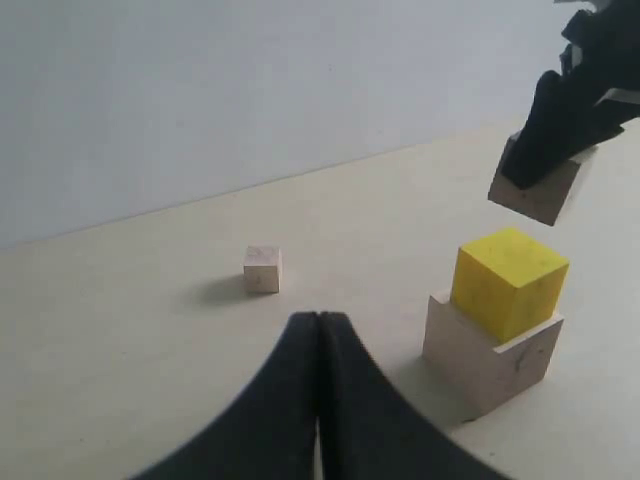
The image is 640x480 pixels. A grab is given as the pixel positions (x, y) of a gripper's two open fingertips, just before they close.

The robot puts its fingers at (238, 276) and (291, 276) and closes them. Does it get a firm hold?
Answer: Yes

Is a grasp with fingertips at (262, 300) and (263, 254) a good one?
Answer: Yes

